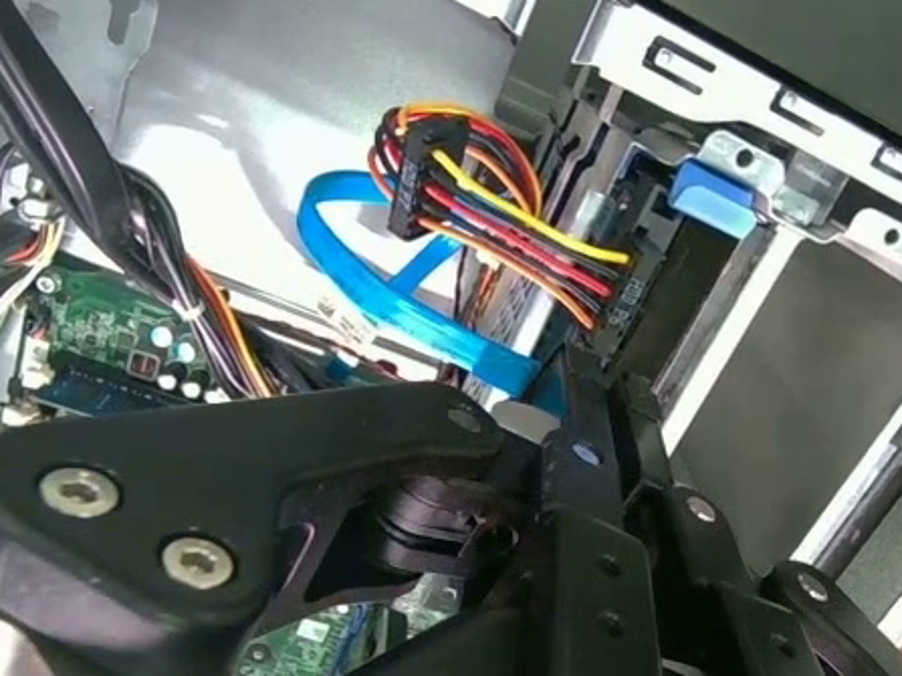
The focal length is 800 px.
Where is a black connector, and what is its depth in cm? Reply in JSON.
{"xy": [434, 134], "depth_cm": 15.5}
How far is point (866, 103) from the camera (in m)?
0.134
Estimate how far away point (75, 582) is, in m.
0.066
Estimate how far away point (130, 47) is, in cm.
22.0
